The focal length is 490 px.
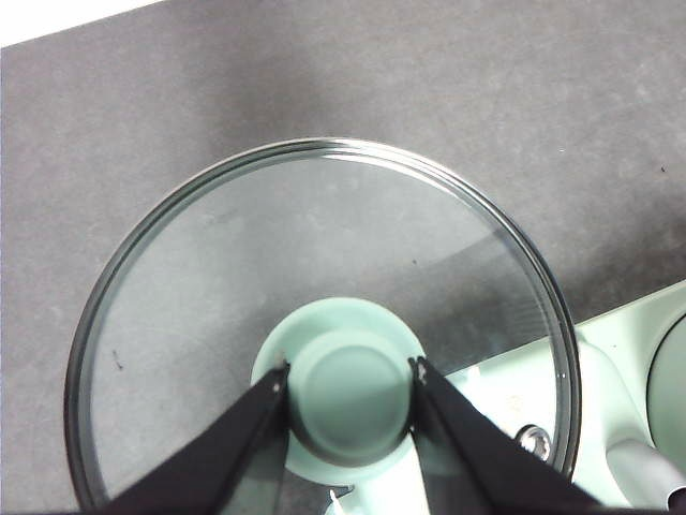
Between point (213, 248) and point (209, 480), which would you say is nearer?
point (209, 480)

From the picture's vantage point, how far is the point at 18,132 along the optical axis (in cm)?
39.0

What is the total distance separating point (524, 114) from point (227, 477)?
407 mm

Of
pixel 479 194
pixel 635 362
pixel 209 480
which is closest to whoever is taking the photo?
pixel 209 480

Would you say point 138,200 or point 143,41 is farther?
point 143,41

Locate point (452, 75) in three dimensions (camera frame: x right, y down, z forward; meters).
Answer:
(0.087, -0.156, 0.419)

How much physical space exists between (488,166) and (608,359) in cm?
18.2

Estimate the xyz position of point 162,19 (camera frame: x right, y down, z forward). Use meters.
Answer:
(-0.162, -0.204, 0.420)

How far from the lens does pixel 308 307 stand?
123 millimetres

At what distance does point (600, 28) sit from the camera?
436mm

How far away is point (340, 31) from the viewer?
42.4cm

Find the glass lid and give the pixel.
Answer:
(322,268)

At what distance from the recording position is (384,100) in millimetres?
411

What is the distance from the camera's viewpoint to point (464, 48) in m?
0.426

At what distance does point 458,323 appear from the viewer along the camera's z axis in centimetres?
36.6

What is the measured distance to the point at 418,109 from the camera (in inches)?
16.17

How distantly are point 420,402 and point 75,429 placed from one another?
10.0 cm

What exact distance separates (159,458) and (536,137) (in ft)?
1.255
